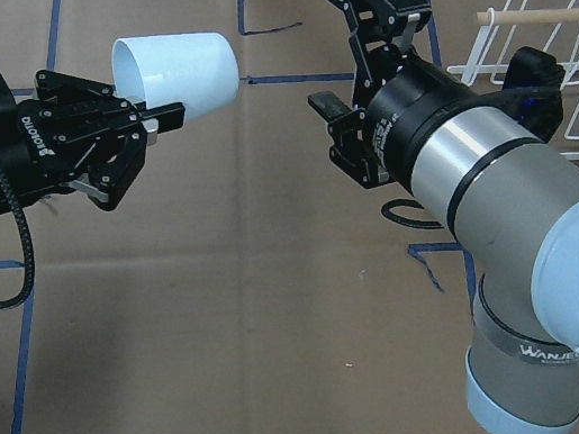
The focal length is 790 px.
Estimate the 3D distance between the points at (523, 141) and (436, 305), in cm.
42.1
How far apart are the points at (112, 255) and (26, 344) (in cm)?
13.7
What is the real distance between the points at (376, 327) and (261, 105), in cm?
31.5
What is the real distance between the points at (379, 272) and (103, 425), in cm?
33.9
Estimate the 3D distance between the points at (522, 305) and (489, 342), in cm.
5.1
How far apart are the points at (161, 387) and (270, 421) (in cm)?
12.1
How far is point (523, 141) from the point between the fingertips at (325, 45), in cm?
22.1
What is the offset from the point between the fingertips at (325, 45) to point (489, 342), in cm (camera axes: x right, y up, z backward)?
8.2, -22.1, 14.3
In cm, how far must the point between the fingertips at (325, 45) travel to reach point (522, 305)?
28.5
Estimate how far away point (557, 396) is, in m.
0.477
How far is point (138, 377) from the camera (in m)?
0.833
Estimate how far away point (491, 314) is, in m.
0.463
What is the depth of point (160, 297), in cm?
87.0
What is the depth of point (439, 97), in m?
0.486
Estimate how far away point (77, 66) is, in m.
1.005
